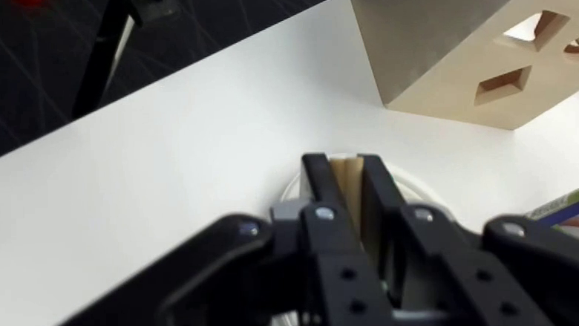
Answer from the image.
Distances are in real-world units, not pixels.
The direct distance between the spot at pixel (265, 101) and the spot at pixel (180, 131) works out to 6.8 cm.
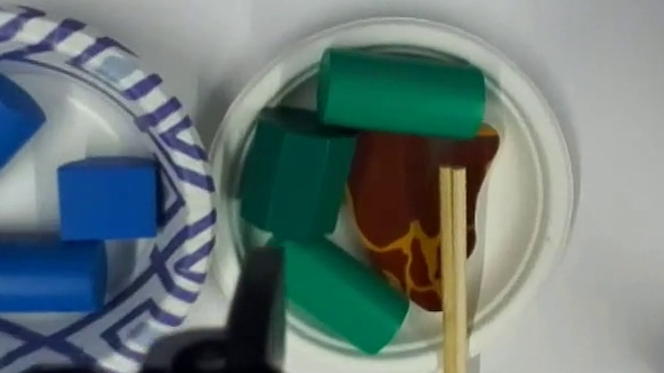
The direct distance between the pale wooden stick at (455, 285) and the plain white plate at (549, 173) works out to 6.4 cm.
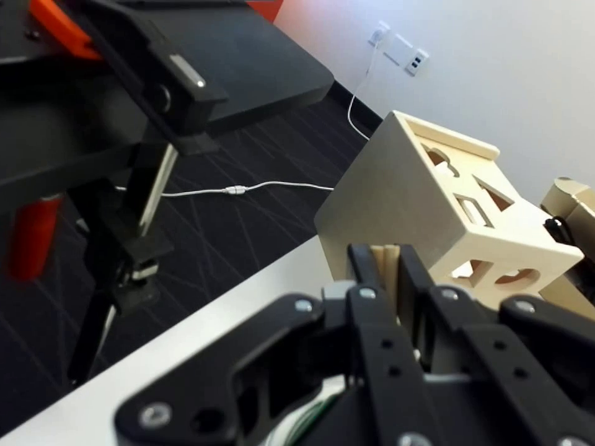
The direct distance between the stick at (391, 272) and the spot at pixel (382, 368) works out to 7.5 cm.
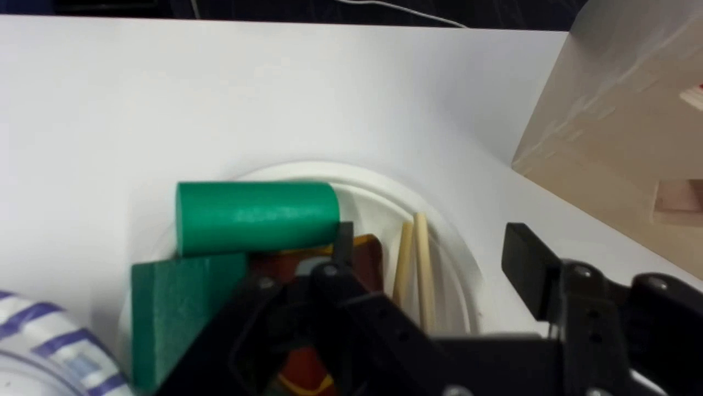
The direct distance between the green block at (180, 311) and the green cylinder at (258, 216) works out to 4.1 cm.
